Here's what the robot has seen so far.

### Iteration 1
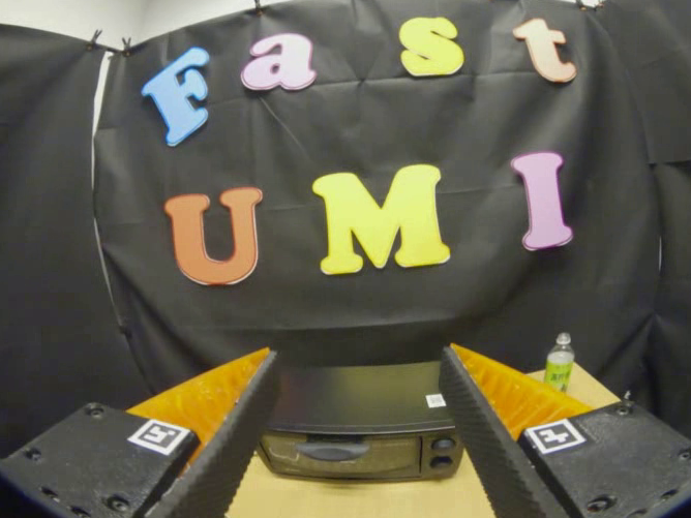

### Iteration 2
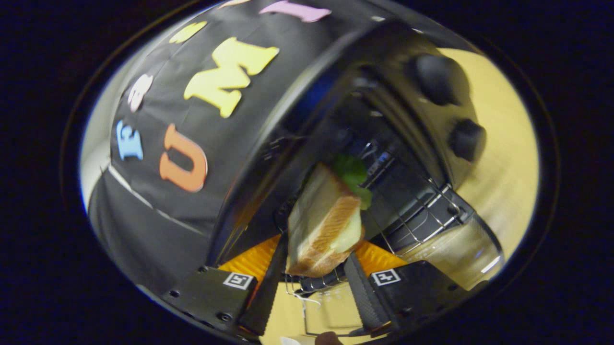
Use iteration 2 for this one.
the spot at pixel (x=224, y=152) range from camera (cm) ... 53.6
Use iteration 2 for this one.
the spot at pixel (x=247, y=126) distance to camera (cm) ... 51.5
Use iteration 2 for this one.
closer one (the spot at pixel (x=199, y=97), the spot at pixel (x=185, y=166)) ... spot at pixel (x=199, y=97)
